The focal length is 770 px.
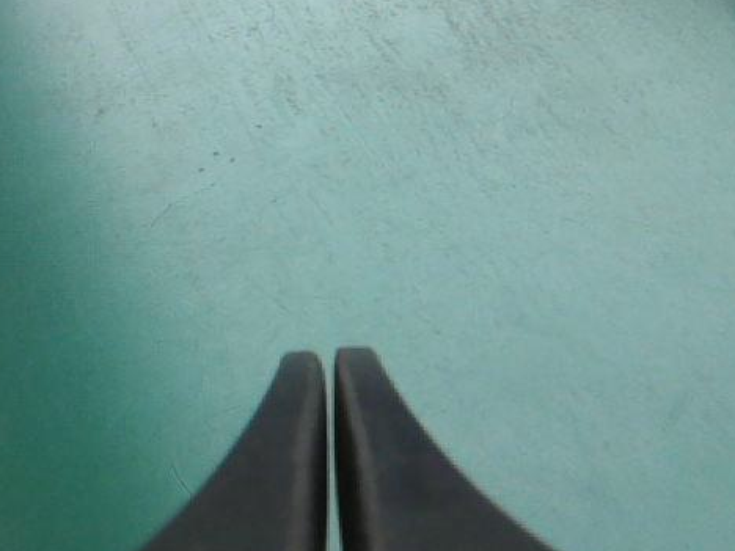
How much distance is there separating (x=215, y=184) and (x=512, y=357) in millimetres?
169

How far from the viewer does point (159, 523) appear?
285 mm

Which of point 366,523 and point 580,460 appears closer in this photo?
point 366,523

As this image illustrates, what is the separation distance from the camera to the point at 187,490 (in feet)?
0.958

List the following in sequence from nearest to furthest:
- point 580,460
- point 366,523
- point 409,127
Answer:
point 366,523
point 580,460
point 409,127

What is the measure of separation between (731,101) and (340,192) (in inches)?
8.49

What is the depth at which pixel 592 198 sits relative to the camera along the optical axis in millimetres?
379

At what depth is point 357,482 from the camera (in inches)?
3.37

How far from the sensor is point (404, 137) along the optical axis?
408 millimetres

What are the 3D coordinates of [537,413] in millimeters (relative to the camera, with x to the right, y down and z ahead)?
(65, 52, 310)

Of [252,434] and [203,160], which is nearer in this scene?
[252,434]

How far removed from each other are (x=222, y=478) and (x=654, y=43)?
442mm

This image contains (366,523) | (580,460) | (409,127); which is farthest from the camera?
(409,127)

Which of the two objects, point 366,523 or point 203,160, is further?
point 203,160

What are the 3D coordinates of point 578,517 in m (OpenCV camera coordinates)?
(0.073, 0.083, 0.286)

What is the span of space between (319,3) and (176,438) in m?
0.306

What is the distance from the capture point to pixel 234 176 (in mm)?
391

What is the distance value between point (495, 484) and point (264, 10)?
0.332 meters

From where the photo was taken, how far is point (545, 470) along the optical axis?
296mm

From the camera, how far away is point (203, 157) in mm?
401

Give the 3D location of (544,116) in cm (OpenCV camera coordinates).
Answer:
(9.4, -8.5, 41.7)

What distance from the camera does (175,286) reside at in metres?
0.349

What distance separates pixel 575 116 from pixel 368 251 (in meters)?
0.144
